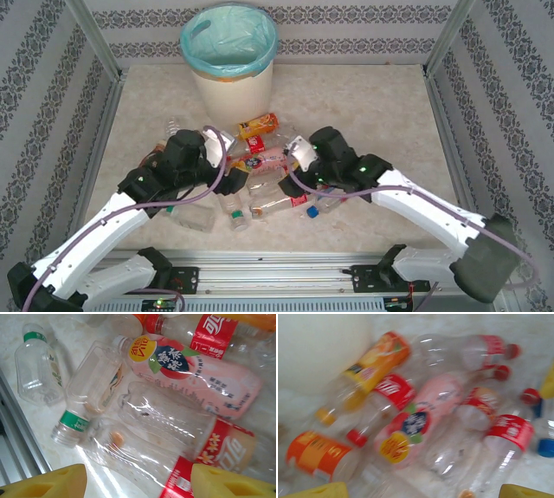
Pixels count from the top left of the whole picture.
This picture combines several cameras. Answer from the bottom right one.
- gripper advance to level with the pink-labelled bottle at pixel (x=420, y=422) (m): 0.169
